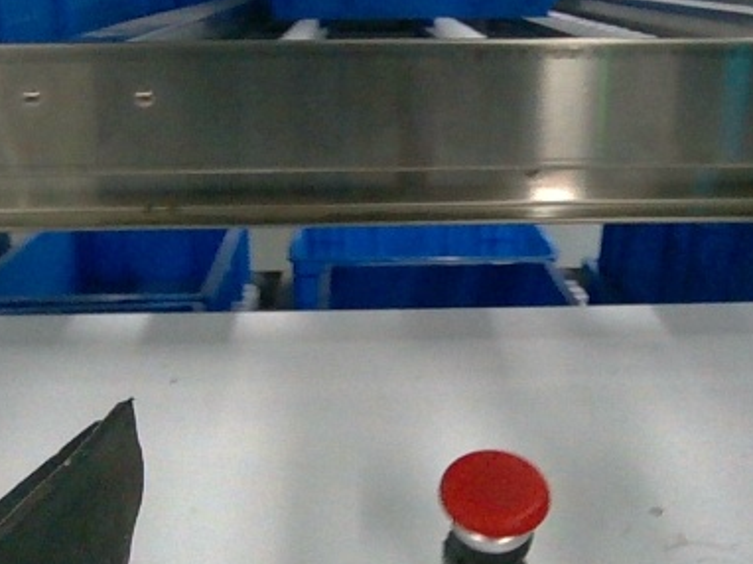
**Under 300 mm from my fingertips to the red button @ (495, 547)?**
Yes

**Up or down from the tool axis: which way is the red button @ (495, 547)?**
Down

